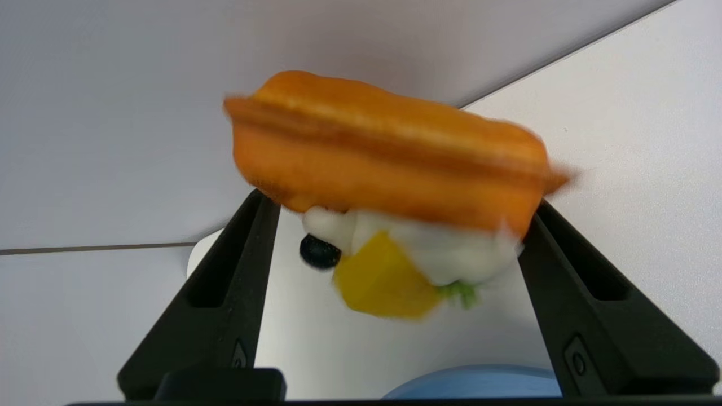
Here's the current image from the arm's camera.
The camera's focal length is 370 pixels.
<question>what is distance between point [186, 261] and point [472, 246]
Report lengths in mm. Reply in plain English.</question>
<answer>Just about 272 mm.</answer>
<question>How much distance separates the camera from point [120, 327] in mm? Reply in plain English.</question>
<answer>Depth: 246 mm.</answer>
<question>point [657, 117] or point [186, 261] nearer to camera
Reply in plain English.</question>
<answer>point [657, 117]</answer>
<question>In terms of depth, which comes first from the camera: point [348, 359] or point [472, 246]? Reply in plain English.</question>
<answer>Point [472, 246] is in front.</answer>
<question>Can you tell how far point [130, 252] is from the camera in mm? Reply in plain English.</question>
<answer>The camera is 263 mm from point [130, 252].</answer>
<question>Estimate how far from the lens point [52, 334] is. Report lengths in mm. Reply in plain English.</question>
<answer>I'd say 217 mm.</answer>
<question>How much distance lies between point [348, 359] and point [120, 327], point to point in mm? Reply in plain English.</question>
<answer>It comes to 164 mm.</answer>
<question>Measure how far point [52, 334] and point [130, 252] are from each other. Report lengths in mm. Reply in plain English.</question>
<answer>Around 66 mm.</answer>
